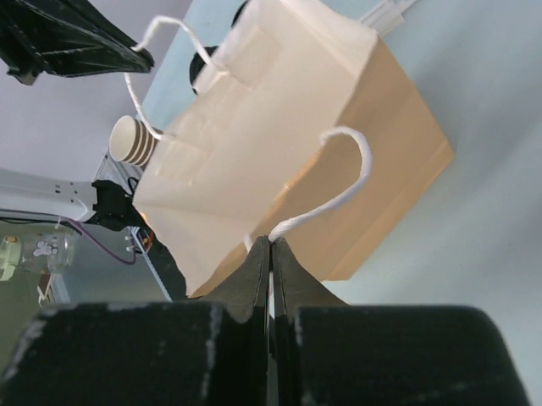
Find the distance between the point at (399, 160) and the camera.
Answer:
About 29.0 centimeters
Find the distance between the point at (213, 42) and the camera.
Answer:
About 69.8 centimeters
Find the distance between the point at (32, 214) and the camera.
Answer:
About 55.4 centimeters
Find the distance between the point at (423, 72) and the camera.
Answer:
About 42.2 centimeters
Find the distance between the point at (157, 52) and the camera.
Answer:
About 82.2 centimeters
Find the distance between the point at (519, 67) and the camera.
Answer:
About 36.0 centimeters
